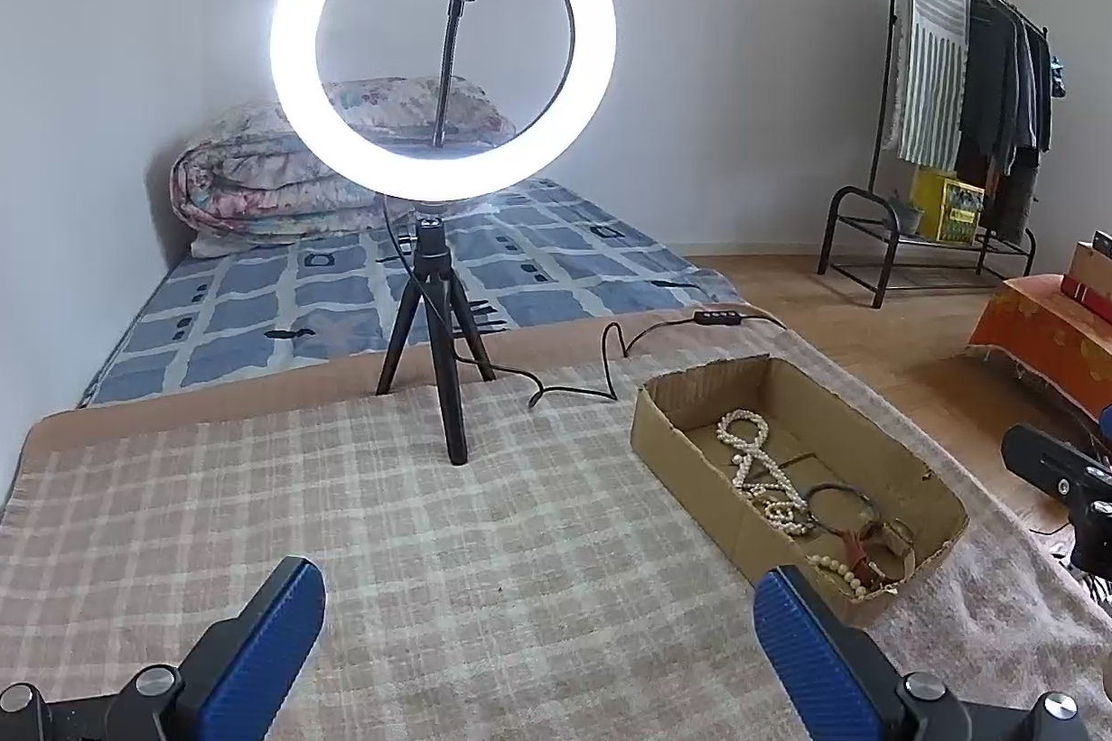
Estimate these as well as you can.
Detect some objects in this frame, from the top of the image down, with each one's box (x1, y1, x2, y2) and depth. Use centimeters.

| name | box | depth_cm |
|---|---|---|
| yellow box | [910, 168, 985, 243] | 166.8 |
| cardboard box | [631, 356, 967, 625] | 46.7 |
| pearl necklace | [716, 409, 818, 536] | 42.0 |
| brown bracelet | [857, 518, 917, 586] | 35.2 |

